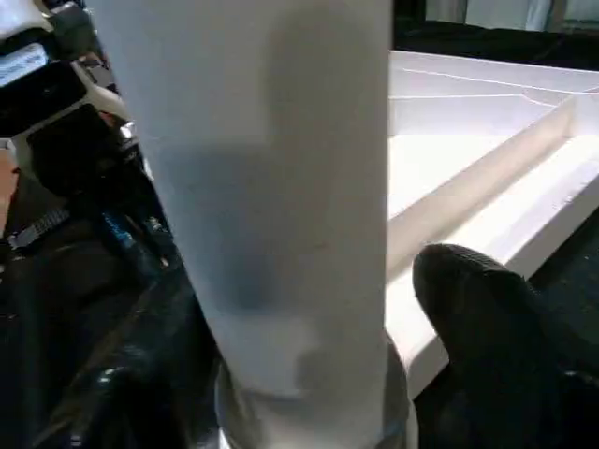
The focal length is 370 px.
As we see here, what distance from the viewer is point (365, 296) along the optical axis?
0.059 meters

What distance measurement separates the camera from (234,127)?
0.131 feet

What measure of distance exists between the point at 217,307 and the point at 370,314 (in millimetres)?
25

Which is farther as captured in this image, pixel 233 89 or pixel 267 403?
pixel 267 403

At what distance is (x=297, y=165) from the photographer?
4.3 centimetres

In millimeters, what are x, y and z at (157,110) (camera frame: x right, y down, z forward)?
(-16, -13, 41)

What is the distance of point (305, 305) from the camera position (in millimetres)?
55

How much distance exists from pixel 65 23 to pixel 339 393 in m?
0.167

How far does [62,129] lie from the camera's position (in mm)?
187

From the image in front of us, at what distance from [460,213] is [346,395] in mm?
168

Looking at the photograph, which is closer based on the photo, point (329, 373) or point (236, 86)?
point (236, 86)

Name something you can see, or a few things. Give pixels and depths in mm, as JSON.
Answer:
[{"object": "leg", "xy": [272, 186], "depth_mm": 44}]

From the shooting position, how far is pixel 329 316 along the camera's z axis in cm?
5.7

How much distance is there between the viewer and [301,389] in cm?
6.6

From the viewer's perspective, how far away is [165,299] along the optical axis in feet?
0.236

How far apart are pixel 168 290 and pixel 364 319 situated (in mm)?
40

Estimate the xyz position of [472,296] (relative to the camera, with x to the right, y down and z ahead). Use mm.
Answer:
(36, 15, 78)
